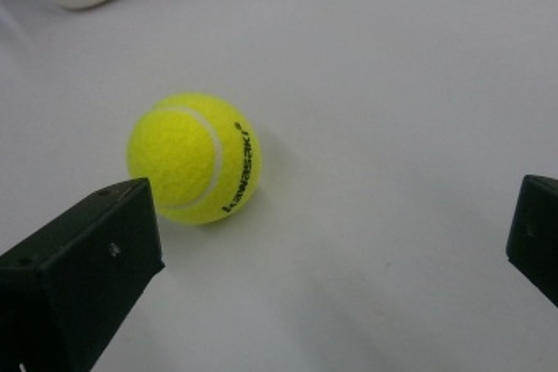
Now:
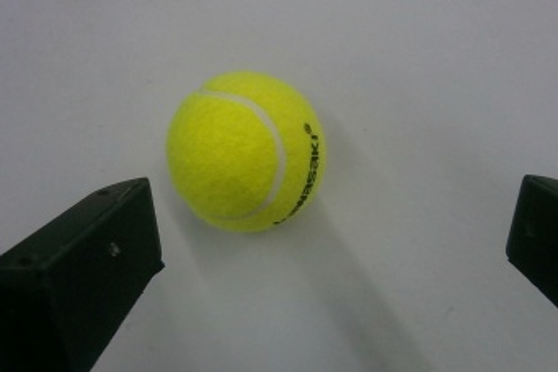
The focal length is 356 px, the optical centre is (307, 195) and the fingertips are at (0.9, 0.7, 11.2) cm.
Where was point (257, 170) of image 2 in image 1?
[199, 157]
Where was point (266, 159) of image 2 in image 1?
[205, 148]
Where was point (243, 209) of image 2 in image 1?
[193, 193]
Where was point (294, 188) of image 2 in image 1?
[233, 172]
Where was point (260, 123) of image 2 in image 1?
[197, 122]
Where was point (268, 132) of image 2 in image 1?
[204, 129]
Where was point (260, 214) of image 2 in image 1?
[208, 197]
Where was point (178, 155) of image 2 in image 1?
[135, 159]
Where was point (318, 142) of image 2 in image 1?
[250, 137]
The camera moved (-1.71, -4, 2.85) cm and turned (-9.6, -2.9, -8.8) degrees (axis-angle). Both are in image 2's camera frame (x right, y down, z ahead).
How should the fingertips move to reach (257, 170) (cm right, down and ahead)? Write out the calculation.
In image 1: (199, 157)
Lens distortion: small
Without the rotation = (199, 157) rotated by (9.6, 2.9, 8.8) degrees = (227, 81)
Parallax in y = 81 - 170 = -89 px
Pixels from centre = 81 - 195 = -114 px
Depth = (focal length × move down - pixels from centre × move ahead) / parallax = (356 × (-4) - (-114) × 2.85) / (-89) = (-1424 - (-324.9)) / (-89) = -1099.1 / (-89) = 12.3 cm
Right of the camera = (x - centre x) × depth / focal length = (257 - 307) × 12.3 / 356 = -1.7 cm
Down from the camera = (y - centre y) × depth / focal length = (170 - 195) × 12.3 / 356 = -0.9 cm
Offset = (right, down, depth) - fingertips = (-1.7, -0.9, 12.3) - (0.9, 0.7, 11.2) = (-2.6, -1.6, 1.1) cm
Between the fingers? no
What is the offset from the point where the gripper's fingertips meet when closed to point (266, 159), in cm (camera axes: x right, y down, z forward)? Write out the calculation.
In image 1: (205, 148)
Lens distortion: small
Without the rotation = (205, 148) rotated by (9.6, 2.9, 8.8) degrees = (234, 72)
Parallax in y = 72 - 159 = -87 px
Pixels from centre = 72 - 195 = -123 px
Depth = (focal length × move down - pixels from centre × move ahead) / parallax = (356 × (-4) - (-123) × 2.85) / (-87) = (-1424 - (-350.55)) / (-87) = -1073.45 / (-87) = 12.3 cm
Right of the camera = (x - centre x) × depth / focal length = (266 - 307) × 12.3 / 356 = -1.4 cm
Down from the camera = (y - centre y) × depth / focal length = (159 - 195) × 12.3 / 356 = -1.2 cm
Offset = (right, down, depth) - fingertips = (-1.4, -1.2, 12.3) - (0.9, 0.7, 11.2) = (-2.3, -1.9, 1.1) cm
Between the fingers? no
